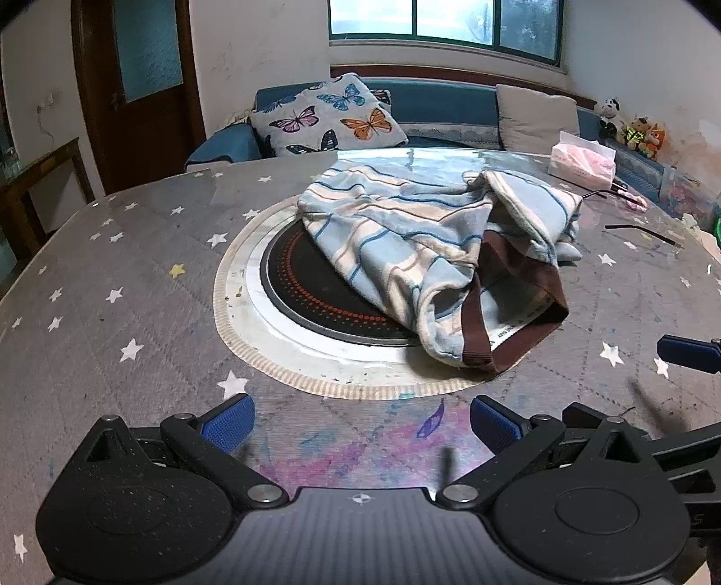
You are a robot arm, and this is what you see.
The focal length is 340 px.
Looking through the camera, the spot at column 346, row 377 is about 20.7 cm away.
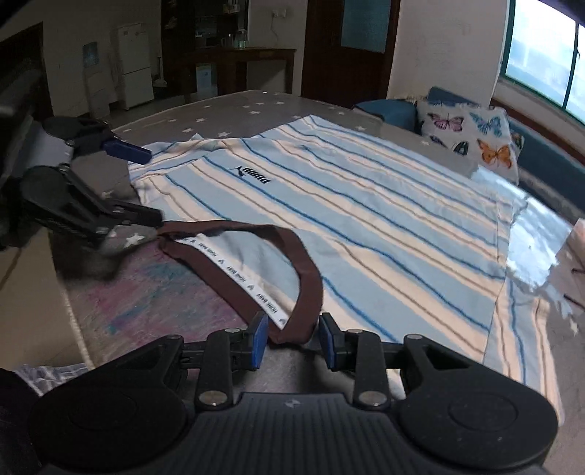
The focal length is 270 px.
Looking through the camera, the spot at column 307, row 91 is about 230.1 cm away.
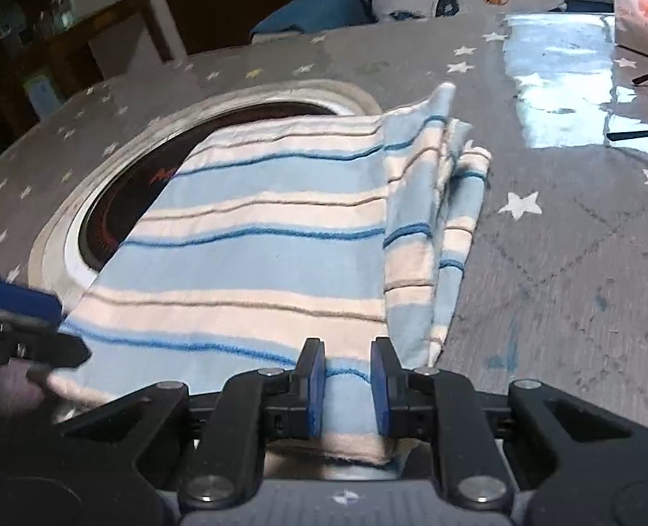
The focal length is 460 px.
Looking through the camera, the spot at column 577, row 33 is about 37.9 cm away.
